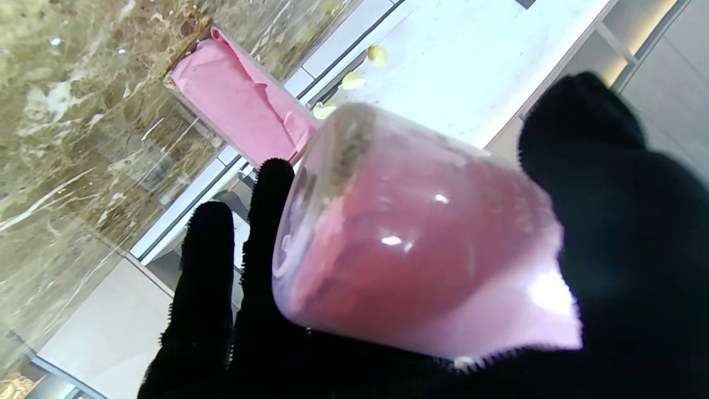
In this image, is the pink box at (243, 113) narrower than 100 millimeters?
Yes.

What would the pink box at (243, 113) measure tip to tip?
101 millimeters.

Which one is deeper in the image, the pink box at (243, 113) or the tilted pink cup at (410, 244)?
The pink box.

